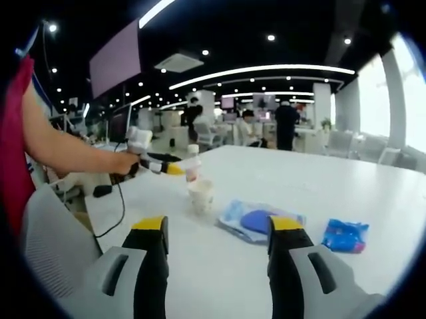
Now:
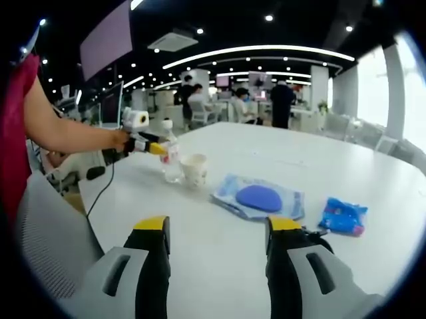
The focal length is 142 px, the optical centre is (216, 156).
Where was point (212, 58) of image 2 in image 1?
[217, 79]
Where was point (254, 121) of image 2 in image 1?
[259, 143]
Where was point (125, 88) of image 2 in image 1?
[132, 106]
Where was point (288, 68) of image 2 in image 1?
[291, 87]
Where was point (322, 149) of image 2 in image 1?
[325, 169]
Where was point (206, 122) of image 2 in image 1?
[211, 144]
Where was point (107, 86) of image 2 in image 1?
[114, 102]
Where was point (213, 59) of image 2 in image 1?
[219, 80]
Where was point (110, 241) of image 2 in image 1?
hidden
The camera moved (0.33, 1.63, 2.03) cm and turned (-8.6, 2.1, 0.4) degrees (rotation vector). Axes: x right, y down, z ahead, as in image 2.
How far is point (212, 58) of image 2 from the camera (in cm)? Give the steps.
Match in image 1: (217, 79)
Lens distortion: too large to triangulate
Depth ≈ 450.7 cm
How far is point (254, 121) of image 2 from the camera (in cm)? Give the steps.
Match in image 1: (259, 143)
Lens distortion: small
With the camera's turn undone = (259, 143) rotated by (8.6, -2.1, -0.4) degrees = (254, 121)
Disparity in x = 254 − 254 = 0 px, too small to triangulate
Depth ≈ 256.8 cm
